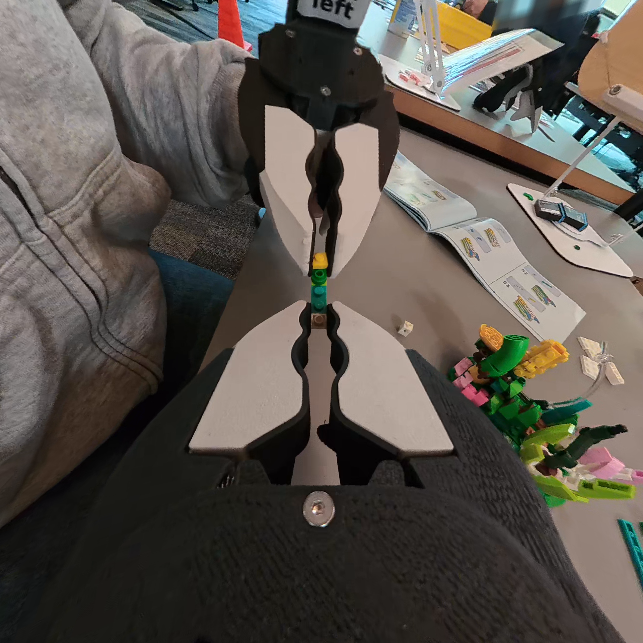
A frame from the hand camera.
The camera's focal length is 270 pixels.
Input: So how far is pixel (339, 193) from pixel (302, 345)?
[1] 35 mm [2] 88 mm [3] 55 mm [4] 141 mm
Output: [2]
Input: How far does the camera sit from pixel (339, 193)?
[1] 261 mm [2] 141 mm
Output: [2]
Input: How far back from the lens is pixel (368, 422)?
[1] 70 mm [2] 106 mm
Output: [1]
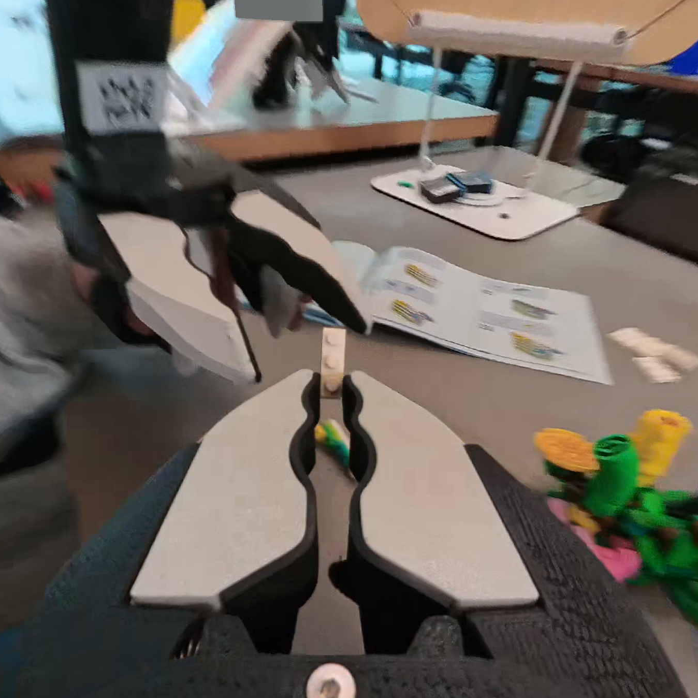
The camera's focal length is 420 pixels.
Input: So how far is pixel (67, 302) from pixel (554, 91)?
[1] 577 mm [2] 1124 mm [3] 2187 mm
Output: [3]
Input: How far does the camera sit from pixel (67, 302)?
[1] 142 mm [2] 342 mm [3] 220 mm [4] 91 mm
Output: [3]
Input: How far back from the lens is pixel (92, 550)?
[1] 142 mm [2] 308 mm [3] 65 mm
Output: [3]
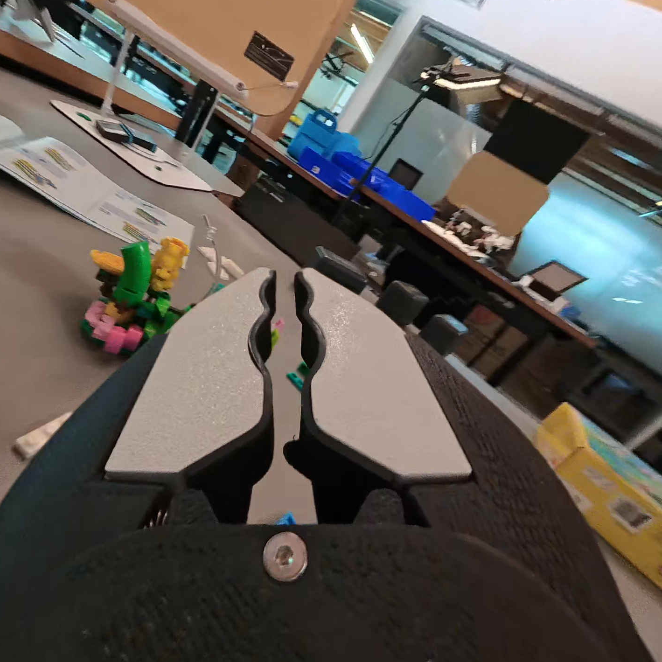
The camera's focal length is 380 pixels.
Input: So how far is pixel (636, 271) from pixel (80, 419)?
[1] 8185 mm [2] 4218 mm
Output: [2]
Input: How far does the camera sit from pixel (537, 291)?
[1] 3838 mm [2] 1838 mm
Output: [2]
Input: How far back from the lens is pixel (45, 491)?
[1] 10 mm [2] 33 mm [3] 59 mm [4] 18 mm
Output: [3]
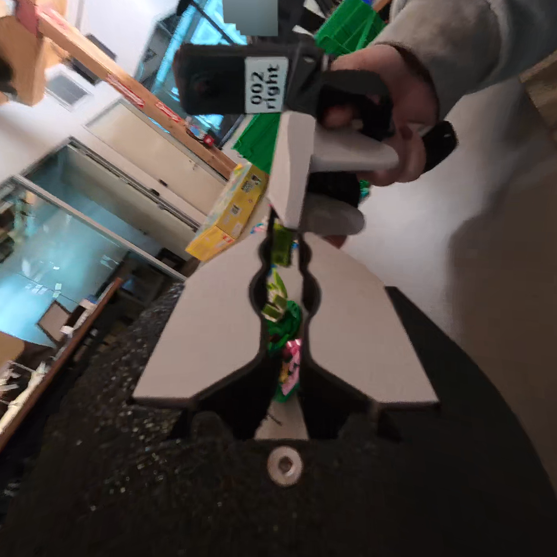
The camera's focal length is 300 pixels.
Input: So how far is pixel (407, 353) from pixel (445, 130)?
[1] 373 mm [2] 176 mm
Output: [2]
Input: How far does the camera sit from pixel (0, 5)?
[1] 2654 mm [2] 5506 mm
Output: [1]
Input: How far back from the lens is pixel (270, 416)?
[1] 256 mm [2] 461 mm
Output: [1]
